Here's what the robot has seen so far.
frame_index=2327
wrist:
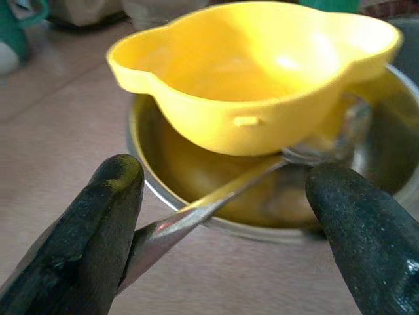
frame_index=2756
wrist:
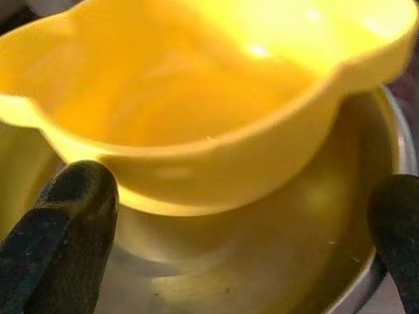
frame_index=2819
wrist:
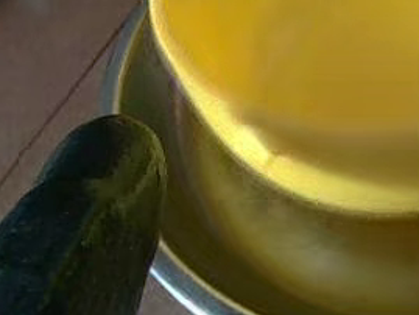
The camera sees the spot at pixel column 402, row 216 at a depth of thirteen centimetres.
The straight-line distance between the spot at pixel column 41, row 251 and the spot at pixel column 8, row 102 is eighteen centimetres.
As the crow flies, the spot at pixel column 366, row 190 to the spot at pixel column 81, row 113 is thirteen centimetres.
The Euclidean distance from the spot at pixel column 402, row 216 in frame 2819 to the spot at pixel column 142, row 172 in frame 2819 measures seven centimetres.
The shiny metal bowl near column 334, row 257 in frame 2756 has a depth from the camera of twelve centimetres.
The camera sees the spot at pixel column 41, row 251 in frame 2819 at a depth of seven centimetres.
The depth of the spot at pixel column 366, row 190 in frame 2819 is twelve centimetres.
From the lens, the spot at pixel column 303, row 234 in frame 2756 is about fourteen centimetres away.
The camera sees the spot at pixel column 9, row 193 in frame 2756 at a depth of sixteen centimetres.
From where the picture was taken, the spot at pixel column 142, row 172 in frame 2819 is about nine centimetres away.
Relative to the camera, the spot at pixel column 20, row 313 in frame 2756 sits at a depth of five centimetres.
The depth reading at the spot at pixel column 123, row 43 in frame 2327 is fifteen centimetres.
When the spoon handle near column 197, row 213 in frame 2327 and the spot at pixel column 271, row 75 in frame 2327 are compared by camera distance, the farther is the spot at pixel column 271, row 75 in frame 2327.
